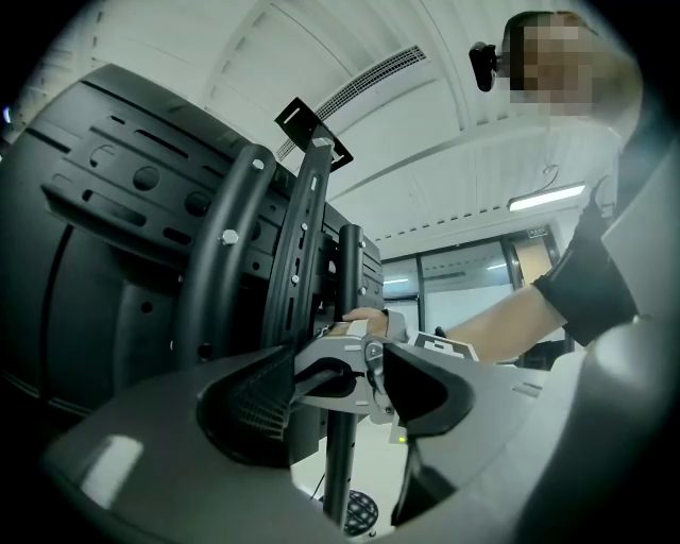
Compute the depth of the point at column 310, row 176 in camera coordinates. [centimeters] 28.7 cm
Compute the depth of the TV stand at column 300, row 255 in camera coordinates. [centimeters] 24.2 cm
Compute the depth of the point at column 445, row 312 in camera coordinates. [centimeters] 254.7 cm
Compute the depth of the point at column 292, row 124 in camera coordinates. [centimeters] 36.9 cm
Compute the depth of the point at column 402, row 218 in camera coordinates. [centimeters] 256.9 cm
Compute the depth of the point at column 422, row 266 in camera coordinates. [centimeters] 312.9 cm
